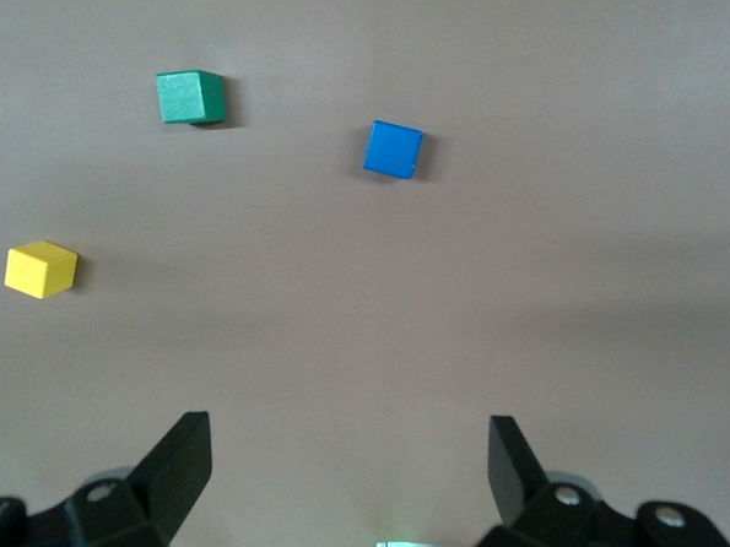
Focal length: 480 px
If I poke the right side of the small blue cube @ (391, 151), as seen in the image, does it move closer to the green cube @ (190, 93)?
yes
Would pushing the green cube @ (190, 93) toward the gripper mean moving it leftward in the camera's view?
no
